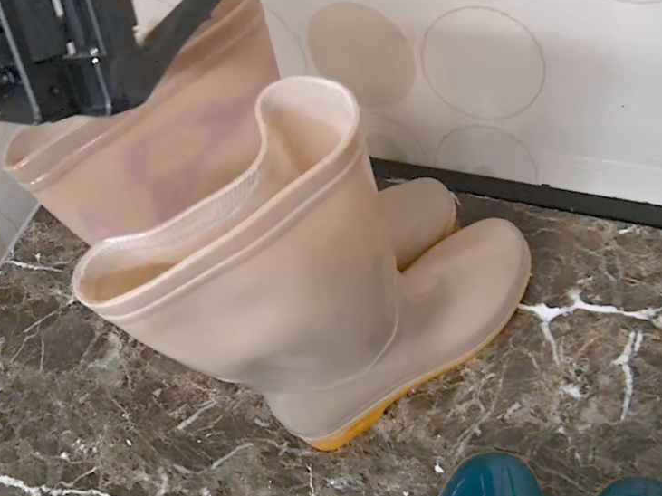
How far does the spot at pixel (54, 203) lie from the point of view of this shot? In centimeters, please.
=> 35.3 centimeters from the camera.
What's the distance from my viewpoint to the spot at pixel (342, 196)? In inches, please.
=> Close to 11.6 inches.
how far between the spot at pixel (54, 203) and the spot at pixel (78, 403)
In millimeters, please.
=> Close to 300 millimeters.
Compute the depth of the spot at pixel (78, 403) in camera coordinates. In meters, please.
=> 0.584 meters, roughly.
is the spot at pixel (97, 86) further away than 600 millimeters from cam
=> No.
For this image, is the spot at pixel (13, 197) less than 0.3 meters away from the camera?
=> No.
